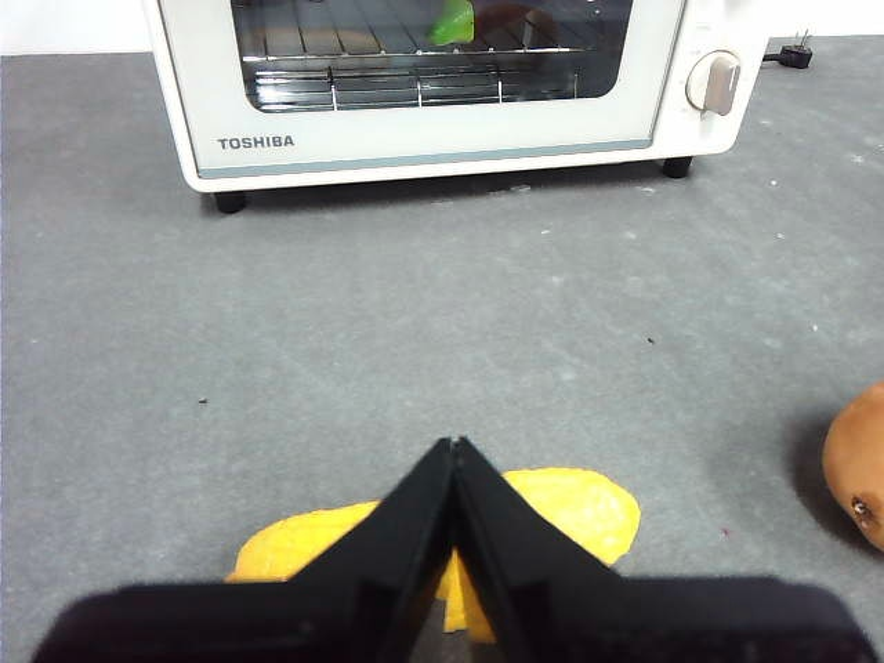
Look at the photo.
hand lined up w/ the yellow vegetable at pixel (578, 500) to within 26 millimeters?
nope
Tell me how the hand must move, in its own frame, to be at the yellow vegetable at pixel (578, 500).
39 millimeters to the right, 51 millimeters down, 66 millimeters forward
